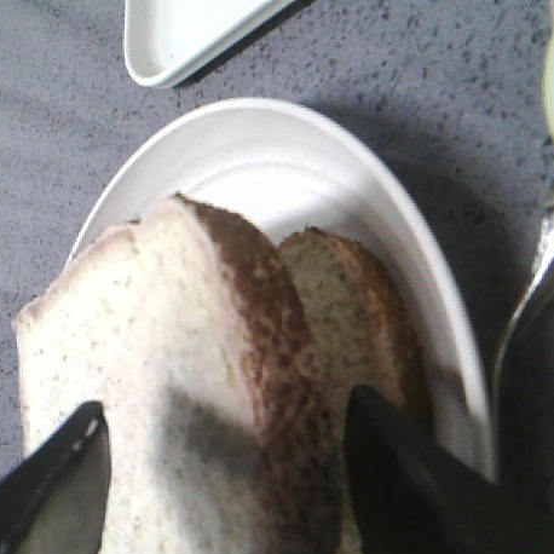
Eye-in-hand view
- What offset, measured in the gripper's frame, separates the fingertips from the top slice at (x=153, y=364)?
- 1.8 centimeters to the left, then 0.7 centimeters up, then 1.7 centimeters forward
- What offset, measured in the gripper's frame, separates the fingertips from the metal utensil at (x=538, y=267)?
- 6.0 centimeters to the right, then 3.1 centimeters up, then 1.4 centimeters forward
